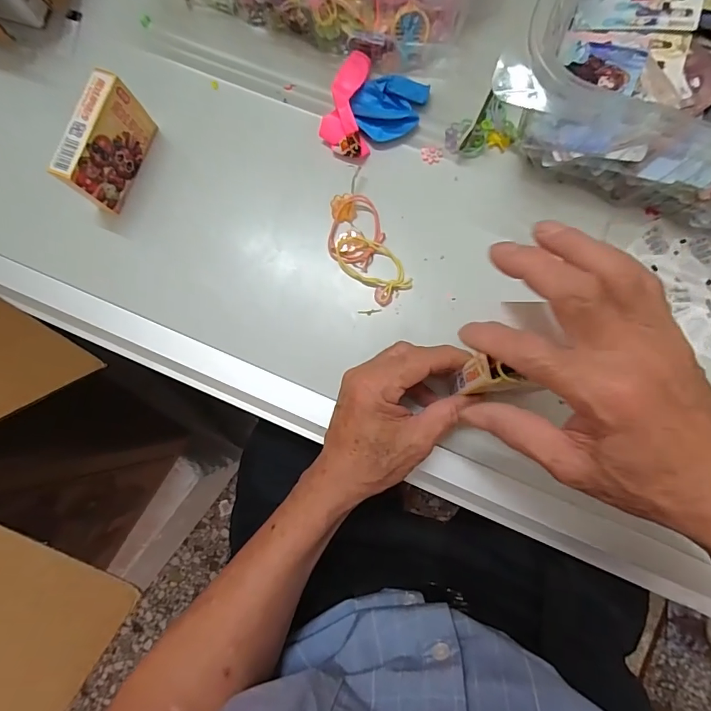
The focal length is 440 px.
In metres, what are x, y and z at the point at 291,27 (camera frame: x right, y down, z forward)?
(-0.058, -0.300, 0.400)

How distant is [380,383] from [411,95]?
0.265m

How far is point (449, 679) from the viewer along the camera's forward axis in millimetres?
258

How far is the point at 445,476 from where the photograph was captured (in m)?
0.367

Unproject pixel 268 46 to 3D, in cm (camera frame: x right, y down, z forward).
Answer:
(-8.3, -29.3, 41.6)

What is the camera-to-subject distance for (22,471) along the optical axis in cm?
41.5

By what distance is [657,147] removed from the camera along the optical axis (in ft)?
1.044

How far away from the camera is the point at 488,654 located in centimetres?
27.9

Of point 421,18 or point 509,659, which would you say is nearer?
point 509,659

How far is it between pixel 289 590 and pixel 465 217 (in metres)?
0.327

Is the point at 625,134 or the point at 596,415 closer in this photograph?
the point at 596,415

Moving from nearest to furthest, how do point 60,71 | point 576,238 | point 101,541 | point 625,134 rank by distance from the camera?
1. point 576,238
2. point 625,134
3. point 60,71
4. point 101,541

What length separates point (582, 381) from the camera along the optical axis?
0.199m

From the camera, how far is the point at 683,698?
0.952 m

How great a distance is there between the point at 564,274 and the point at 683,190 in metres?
0.206

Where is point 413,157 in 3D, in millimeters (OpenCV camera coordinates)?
(51, -177, 391)

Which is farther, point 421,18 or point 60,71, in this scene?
point 60,71

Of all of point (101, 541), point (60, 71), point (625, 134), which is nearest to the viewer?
point (625, 134)

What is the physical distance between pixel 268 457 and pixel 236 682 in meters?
0.278

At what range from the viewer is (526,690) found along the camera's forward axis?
10.03 inches

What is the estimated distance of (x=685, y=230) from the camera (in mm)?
371

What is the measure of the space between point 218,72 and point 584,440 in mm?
433

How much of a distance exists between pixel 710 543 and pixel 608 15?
0.387 meters
